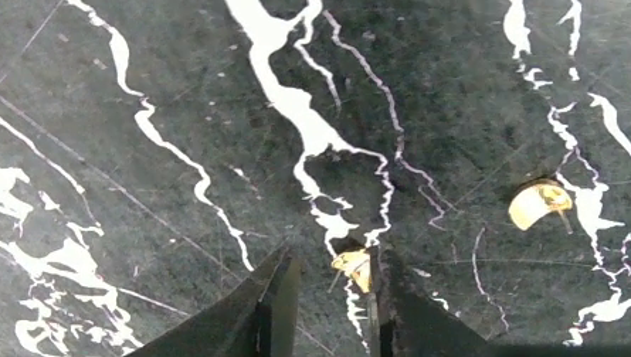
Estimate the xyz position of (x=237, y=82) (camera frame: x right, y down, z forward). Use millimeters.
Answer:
(-17, -22, 142)

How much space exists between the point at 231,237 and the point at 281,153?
0.036 m

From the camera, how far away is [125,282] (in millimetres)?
200

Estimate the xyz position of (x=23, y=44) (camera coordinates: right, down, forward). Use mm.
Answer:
(-67, -31, 147)

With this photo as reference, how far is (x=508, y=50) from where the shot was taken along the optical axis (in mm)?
124

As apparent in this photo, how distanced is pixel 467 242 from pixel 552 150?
0.036 m

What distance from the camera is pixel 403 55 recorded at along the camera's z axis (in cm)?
13.0

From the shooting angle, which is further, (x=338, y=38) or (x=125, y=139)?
(x=125, y=139)

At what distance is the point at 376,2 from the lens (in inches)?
4.85

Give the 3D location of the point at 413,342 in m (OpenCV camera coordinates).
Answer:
(0.014, 0.023, 0.085)

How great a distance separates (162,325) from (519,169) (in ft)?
0.435

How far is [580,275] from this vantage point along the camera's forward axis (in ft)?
0.527

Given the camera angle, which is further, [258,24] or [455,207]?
[455,207]

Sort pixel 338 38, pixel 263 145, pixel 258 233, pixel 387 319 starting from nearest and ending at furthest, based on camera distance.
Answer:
1. pixel 387 319
2. pixel 338 38
3. pixel 263 145
4. pixel 258 233

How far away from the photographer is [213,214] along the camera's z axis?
0.172m

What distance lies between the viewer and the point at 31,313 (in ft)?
0.729

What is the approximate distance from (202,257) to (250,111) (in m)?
0.058

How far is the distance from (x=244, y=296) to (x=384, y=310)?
0.025m

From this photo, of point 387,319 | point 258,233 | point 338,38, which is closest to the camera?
point 387,319

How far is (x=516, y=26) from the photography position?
0.395 feet

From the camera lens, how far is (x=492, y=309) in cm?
17.6

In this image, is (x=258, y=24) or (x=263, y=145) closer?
(x=258, y=24)

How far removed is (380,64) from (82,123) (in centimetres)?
7.8
